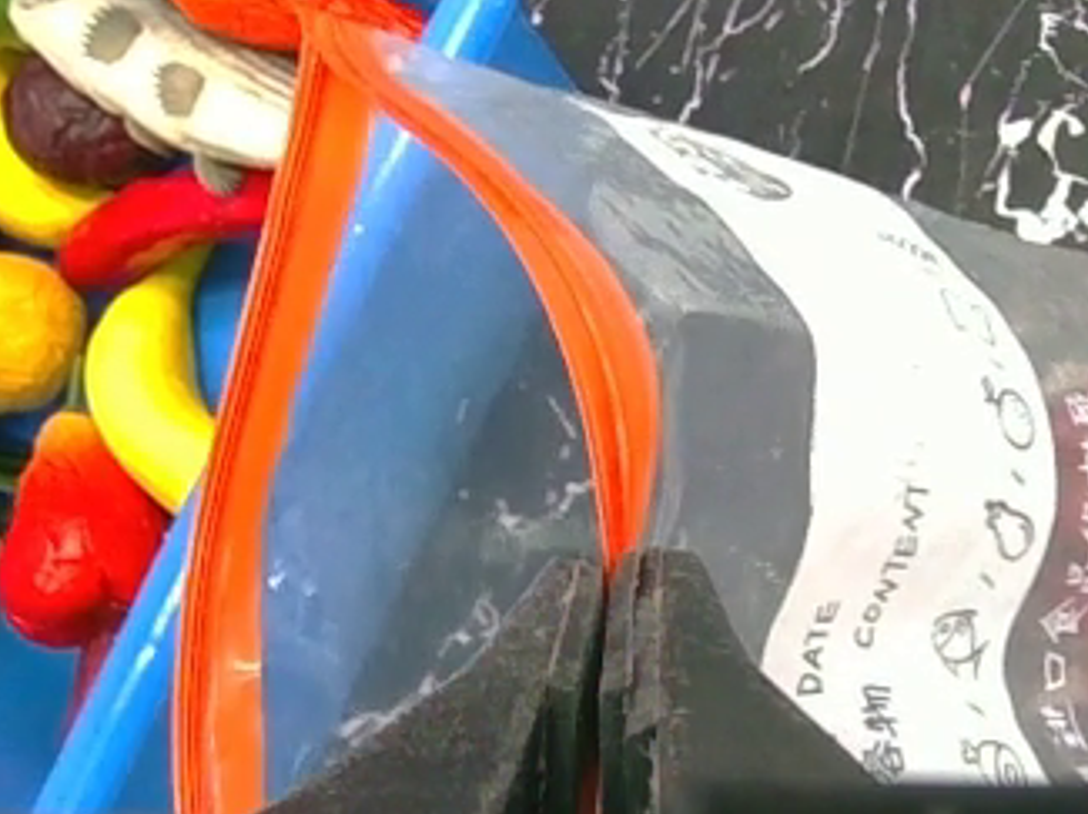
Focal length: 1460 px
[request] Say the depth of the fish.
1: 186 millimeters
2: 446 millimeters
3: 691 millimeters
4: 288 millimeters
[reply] 2
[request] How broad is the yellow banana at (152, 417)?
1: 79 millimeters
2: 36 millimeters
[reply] 2
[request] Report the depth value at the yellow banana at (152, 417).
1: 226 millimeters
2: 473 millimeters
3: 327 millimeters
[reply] 2
